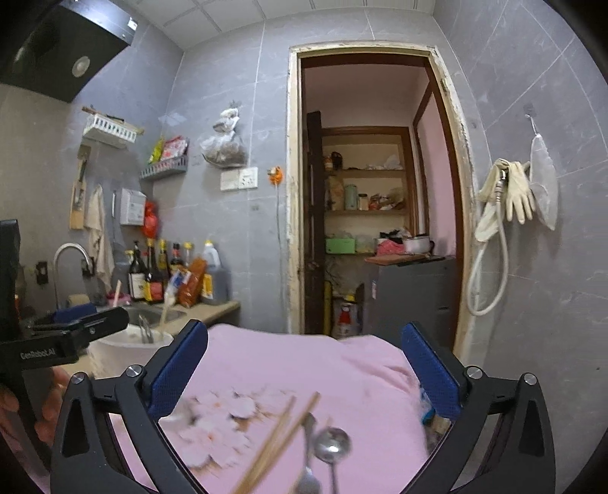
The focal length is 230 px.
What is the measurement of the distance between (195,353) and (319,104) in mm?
2435

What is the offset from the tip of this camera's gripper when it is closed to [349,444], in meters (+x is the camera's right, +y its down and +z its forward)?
(0.051, 0.172, 0.060)

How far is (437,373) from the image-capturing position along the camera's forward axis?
0.231ft

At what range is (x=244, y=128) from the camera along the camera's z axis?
0.90 metres

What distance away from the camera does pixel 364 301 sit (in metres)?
1.58

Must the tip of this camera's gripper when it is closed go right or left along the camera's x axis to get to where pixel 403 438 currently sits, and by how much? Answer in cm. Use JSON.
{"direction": "right", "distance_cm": 12.2}

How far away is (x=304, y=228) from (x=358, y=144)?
162.7 cm

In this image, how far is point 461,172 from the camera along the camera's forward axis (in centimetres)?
75.0

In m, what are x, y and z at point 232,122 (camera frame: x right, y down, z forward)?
(-0.285, -0.540, 0.823)

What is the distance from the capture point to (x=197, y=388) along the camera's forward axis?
31.8cm

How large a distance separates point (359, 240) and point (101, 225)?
1.92 m

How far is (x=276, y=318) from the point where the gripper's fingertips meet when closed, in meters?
0.81

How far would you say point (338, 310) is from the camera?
77.65 inches

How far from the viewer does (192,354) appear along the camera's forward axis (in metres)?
0.09

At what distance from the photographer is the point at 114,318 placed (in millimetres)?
129

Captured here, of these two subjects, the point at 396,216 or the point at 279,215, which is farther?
the point at 396,216

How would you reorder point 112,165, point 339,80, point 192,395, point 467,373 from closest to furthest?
point 467,373 → point 192,395 → point 112,165 → point 339,80

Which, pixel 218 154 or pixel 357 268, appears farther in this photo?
pixel 357 268

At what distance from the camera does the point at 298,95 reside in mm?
856

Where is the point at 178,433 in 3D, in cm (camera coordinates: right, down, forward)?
(-15.9, 23.2, 20.2)

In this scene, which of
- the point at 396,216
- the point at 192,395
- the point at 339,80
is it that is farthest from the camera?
the point at 396,216

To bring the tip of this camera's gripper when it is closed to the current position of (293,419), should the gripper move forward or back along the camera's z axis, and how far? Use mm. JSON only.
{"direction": "forward", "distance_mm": 134}

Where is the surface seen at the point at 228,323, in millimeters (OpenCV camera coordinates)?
(-312, 301, 941)

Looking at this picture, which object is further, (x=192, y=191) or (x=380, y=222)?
(x=380, y=222)

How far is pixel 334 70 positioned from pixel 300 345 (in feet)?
6.50

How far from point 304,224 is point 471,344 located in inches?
33.96

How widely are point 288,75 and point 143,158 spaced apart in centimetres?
82.5
